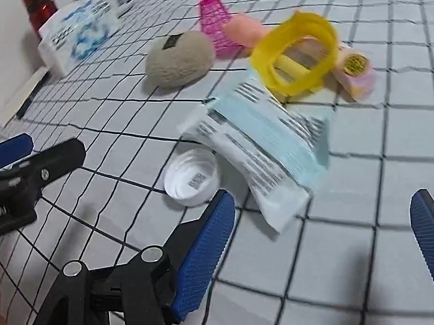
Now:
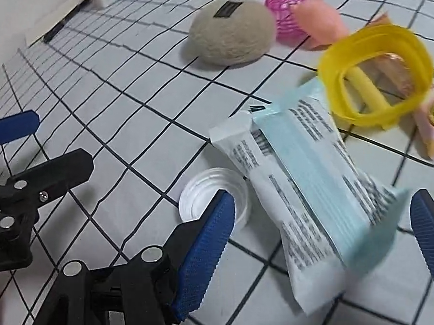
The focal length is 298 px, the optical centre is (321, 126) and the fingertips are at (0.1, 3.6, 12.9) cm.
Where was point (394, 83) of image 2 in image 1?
[315, 58]
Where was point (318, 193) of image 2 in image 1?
[264, 135]
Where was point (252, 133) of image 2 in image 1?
[208, 114]
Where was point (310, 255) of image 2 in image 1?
[268, 181]
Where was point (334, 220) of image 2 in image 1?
[280, 148]
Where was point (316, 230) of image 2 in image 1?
[269, 161]
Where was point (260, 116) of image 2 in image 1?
[213, 103]
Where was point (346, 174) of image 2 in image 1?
[281, 116]
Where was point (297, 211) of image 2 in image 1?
[251, 151]
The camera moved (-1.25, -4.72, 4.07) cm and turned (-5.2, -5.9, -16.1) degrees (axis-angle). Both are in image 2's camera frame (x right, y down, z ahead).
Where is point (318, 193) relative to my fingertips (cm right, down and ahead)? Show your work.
In image 1: (264, 135)
Lens distortion: small
With the camera's turn undone = (264, 135) rotated by (5.2, 5.9, 16.1) degrees = (298, 97)
Parallax in y = 97 - 193 = -96 px
Pixels from centre = 97 - 126 = -29 px
Depth = (focal length * move down - pixels from centre * move ahead) / parallax = (298 * (-4.72) - (-29) * 4.07) / (-96) = (-1406.56 - (-118.03)) / (-96) = -1288.53 / (-96) = 13.4 cm
Right of the camera = (x - centre x) * depth / focal length = (318 - 321) * 13.4 / 298 = -0.1 cm
Down from the camera = (y - centre y) * depth / focal length = (193 - 126) * 13.4 / 298 = 3.0 cm
Offset = (right, down, depth) - fingertips = (-0.1, 3.0, 13.4) - (0.1, 3.6, 12.9) = (-0.2, -0.6, 0.5) cm
Between the fingers? maybe
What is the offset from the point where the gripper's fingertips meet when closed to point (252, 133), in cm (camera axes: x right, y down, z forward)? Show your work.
In image 1: (208, 114)
Lens distortion: small
With the camera's turn undone = (208, 114) rotated by (5.2, 5.9, 16.1) degrees = (252, 62)
Parallax in y = 62 - 133 = -71 px
Pixels from centre = 62 - 126 = -64 px
Depth = (focal length * move down - pixels from centre * move ahead) / parallax = (298 * (-4.72) - (-64) * 4.07) / (-71) = (-1406.56 - (-260.48)) / (-71) = -1146.08 / (-71) = 16.1 cm
Right of the camera = (x - centre x) * depth / focal length = (252 - 321) * 16.1 / 298 = -3.7 cm
Down from the camera = (y - centre y) * depth / focal length = (133 - 126) * 16.1 / 298 = 0.4 cm
Offset = (right, down, depth) - fingertips = (-3.7, 0.4, 16.1) - (0.1, 3.6, 12.9) = (-3.8, -3.2, 3.2) cm
Between the fingers? no
